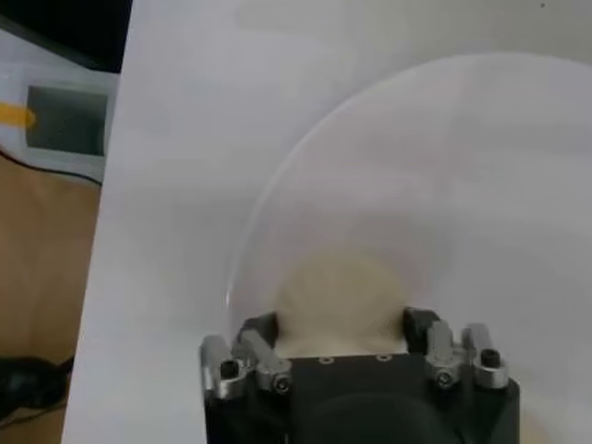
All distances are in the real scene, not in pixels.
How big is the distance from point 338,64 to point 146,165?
0.138 metres

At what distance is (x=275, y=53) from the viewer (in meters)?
0.256

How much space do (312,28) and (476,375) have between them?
22.1 cm

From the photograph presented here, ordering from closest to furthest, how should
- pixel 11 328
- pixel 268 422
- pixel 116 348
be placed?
1. pixel 268 422
2. pixel 116 348
3. pixel 11 328

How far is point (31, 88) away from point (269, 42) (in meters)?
0.744

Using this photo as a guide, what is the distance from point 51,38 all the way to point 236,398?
761 mm

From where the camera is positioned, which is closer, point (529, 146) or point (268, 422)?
point (268, 422)

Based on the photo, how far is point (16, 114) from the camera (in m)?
0.803

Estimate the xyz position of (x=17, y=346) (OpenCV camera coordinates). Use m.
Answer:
(-0.697, 0.314, 1.027)

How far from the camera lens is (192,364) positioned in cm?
24.8

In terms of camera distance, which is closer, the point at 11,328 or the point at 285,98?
the point at 285,98

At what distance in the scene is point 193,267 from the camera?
9.91 inches

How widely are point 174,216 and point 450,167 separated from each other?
17.3 cm

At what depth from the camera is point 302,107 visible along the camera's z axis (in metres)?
0.253

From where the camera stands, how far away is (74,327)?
1.016 meters

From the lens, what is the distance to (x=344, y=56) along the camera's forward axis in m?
0.253

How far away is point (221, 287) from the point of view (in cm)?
25.0

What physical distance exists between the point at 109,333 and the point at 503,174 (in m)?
0.262

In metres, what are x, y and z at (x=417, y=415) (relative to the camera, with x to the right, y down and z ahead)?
(0.039, 0.062, 0.123)

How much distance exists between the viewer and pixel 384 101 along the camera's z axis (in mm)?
229

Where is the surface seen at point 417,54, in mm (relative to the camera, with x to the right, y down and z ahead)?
(78, -106, 249)

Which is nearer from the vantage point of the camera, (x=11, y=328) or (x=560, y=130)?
(x=560, y=130)

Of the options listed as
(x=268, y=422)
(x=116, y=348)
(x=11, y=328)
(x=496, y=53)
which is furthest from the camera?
(x=11, y=328)
